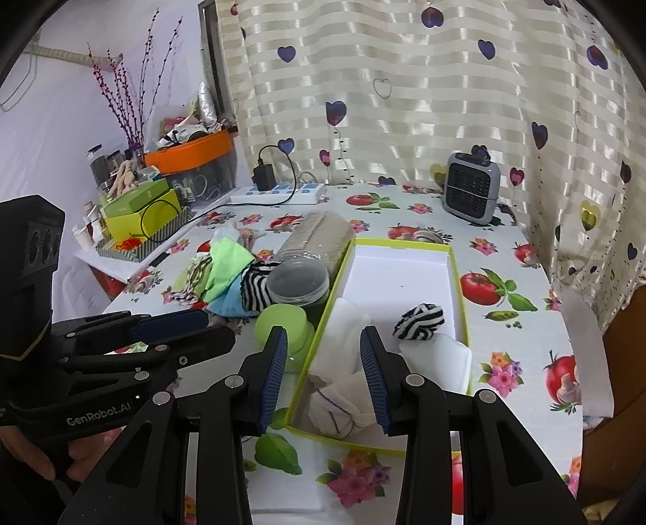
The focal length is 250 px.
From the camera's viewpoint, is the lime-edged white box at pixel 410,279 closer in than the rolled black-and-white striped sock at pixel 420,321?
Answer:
nope
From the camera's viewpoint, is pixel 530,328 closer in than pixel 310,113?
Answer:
yep
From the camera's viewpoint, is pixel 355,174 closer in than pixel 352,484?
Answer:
nope
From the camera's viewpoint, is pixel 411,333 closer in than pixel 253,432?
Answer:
nope
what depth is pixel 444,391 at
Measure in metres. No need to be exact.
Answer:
0.07 m
